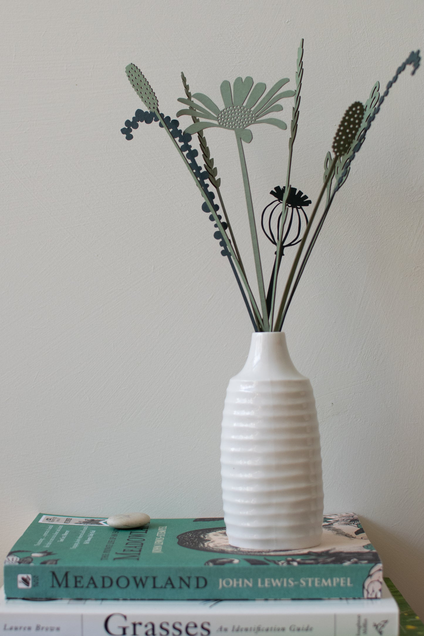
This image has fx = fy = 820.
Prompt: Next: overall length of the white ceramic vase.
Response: Around 4.7 inches long.

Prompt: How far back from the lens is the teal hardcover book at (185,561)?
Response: The depth is 17.4 inches.

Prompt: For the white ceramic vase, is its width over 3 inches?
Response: No

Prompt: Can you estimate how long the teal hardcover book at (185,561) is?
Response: Roughly 7.9 inches at its longest.

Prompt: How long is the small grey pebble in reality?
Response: Roughly 1.0 inches.

